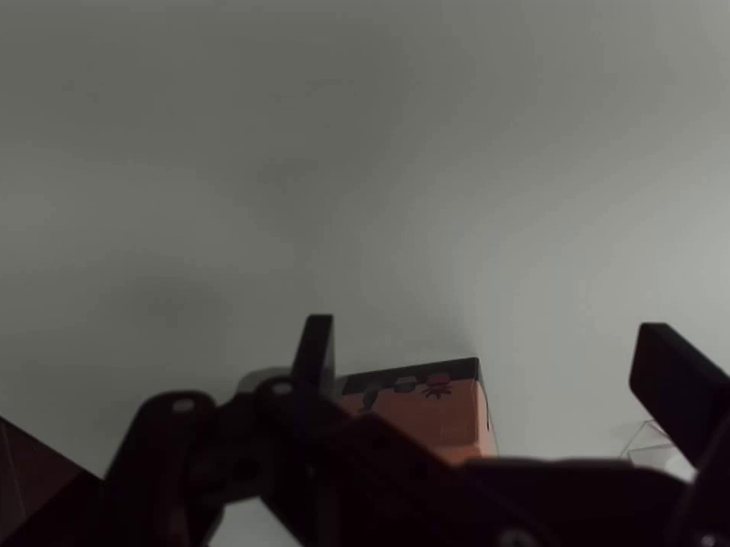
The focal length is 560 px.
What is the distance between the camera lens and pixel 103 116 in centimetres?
46.2

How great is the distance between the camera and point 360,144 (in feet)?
1.402

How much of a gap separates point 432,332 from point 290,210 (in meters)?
0.156

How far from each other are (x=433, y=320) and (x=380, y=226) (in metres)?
0.091

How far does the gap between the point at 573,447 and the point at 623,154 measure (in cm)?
25.0

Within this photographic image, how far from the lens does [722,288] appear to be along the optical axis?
40.8cm

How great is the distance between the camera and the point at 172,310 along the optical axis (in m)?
0.512

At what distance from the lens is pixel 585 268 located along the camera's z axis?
42.4 centimetres

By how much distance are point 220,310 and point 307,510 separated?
416mm

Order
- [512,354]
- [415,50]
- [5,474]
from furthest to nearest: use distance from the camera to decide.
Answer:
[5,474] > [512,354] > [415,50]

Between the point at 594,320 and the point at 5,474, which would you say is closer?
the point at 594,320

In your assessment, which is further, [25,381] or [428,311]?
[25,381]

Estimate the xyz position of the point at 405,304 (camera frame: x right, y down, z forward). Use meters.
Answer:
(0.034, 0.026, 0.464)

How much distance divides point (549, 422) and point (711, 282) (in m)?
0.170

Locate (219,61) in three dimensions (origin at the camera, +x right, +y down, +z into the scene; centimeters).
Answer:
(-11.0, -16.1, 42.8)

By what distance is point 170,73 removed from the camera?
1.438ft

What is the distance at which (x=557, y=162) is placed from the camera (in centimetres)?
40.3

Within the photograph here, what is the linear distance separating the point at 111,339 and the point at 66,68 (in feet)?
0.793

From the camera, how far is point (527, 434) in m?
0.481

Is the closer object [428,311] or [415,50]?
[415,50]

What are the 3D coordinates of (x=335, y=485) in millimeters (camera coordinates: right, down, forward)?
(-5, 35, 93)

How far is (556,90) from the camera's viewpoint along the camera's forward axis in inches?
15.24

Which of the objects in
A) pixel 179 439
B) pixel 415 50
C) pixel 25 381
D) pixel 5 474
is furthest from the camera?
pixel 5 474
